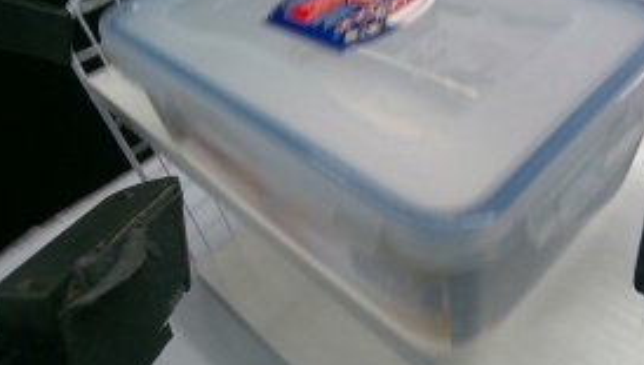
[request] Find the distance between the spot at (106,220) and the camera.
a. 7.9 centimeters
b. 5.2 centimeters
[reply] a. 7.9 centimeters
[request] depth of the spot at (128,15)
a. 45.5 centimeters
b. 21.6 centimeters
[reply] b. 21.6 centimeters
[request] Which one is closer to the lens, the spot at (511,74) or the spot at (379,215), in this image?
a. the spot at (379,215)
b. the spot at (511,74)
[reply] a. the spot at (379,215)
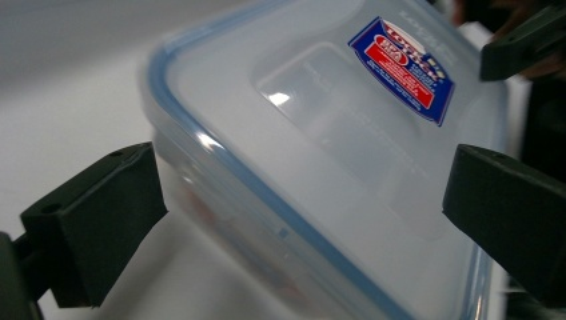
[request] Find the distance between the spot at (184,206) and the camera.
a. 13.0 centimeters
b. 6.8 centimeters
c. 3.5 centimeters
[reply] a. 13.0 centimeters
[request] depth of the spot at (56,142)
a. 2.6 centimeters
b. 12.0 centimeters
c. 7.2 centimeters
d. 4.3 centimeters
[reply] b. 12.0 centimeters
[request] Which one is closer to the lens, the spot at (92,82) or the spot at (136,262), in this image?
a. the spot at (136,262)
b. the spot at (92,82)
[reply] a. the spot at (136,262)
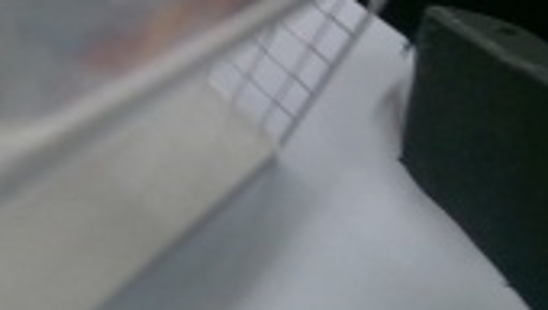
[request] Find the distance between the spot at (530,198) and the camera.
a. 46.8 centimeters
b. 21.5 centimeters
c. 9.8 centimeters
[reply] c. 9.8 centimeters
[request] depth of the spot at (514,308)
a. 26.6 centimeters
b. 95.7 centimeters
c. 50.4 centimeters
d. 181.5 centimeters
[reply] c. 50.4 centimeters
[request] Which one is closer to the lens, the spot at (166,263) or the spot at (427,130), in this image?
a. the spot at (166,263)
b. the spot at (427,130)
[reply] b. the spot at (427,130)
